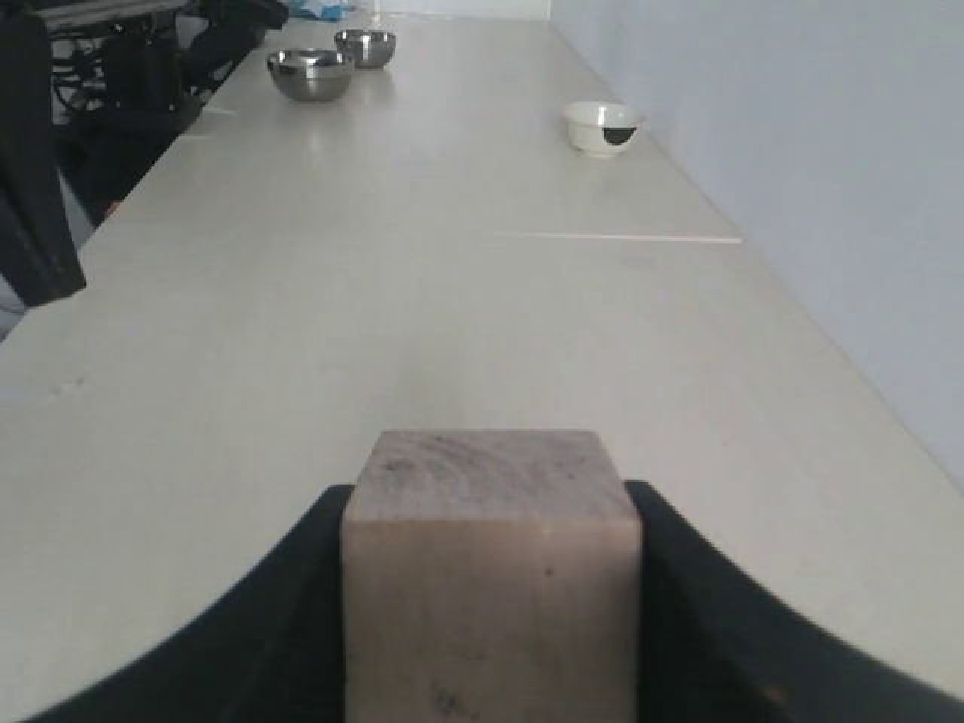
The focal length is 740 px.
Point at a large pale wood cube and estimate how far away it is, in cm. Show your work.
Position in the image: (493, 543)
Edges: (344, 577), (639, 577)
Size in the image = 639 - 344 = 295 px
Actual size ~ 3.8 cm
Depth = focal length * actual size / size in the image = 740 * 3.8 / 295 = 9.5 cm
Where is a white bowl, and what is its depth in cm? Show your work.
Position in the image: (604, 128)
Edges: (568, 126), (636, 132)
Size in the image = sqrt((636 - 568)**2 + (132 - 126)**2) = 68 px
Actual size ~ 9.9 cm
Depth = focal length * actual size / size in the image = 740 * 9.9 / 68 = 107.7 cm
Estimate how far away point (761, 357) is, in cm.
65.2
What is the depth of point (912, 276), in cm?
58.5
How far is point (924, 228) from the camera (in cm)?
57.3
